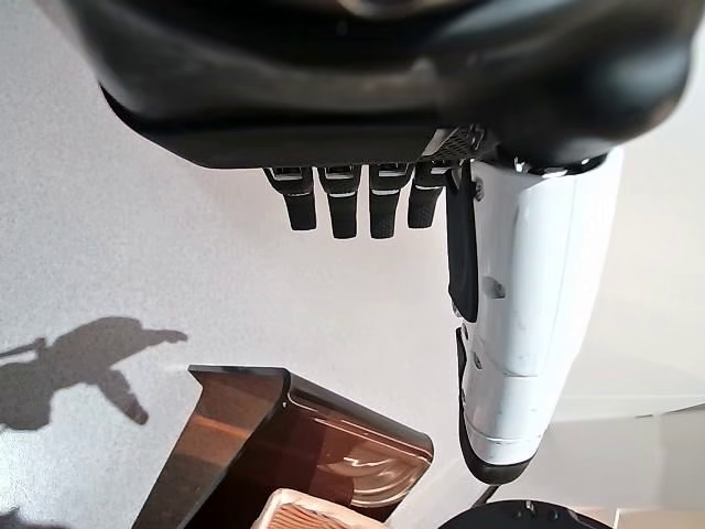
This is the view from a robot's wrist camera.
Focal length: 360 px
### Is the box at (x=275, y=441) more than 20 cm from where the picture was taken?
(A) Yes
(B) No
(A)

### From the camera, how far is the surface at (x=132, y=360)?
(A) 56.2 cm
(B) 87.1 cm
(A)

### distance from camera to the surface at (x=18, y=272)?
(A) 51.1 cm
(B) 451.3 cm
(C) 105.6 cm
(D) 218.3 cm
(A)

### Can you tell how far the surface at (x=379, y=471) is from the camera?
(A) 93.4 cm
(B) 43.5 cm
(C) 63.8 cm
(B)

